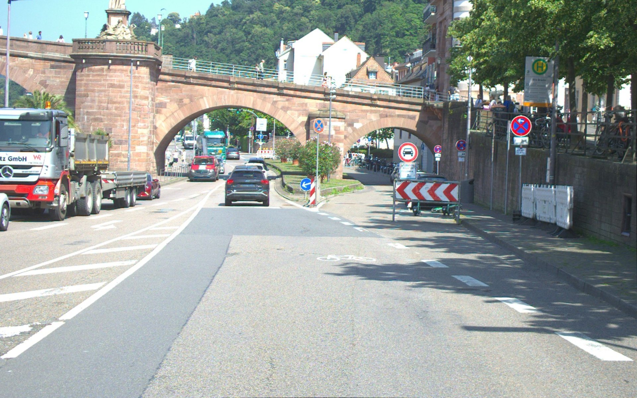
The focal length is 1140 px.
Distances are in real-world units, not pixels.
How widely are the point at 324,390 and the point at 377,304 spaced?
15.1 feet

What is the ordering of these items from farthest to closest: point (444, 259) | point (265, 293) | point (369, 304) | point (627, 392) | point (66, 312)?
point (444, 259) > point (265, 293) > point (369, 304) > point (66, 312) > point (627, 392)

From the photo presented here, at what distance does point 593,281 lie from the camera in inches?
566

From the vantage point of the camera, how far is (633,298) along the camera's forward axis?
12283 millimetres

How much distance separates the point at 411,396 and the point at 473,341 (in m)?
2.39

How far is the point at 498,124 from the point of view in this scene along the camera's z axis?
49.8 m

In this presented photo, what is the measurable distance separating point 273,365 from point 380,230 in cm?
1817

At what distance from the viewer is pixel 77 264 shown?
1683 cm

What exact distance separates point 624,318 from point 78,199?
75.8 feet

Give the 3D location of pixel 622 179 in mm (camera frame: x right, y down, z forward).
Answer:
(6016, -305, 22305)

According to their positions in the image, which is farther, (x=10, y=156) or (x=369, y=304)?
(x=10, y=156)

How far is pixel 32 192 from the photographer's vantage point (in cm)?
3079

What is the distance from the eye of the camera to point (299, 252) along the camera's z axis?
19.5 m

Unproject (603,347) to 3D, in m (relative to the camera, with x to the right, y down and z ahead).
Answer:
(2.43, 1.27, 9.59)

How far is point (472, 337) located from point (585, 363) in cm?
144

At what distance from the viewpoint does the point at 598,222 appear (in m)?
24.4

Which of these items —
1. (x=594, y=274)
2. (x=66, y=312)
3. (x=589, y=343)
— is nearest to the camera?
(x=589, y=343)

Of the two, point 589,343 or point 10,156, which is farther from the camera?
point 10,156

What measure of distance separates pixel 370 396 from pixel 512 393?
978mm

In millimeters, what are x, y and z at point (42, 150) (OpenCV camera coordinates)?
(-7404, -1211, 30737)

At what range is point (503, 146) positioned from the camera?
42300mm

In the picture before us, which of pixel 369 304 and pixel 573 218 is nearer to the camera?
pixel 369 304

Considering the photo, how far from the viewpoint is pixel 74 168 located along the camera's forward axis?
1267 inches
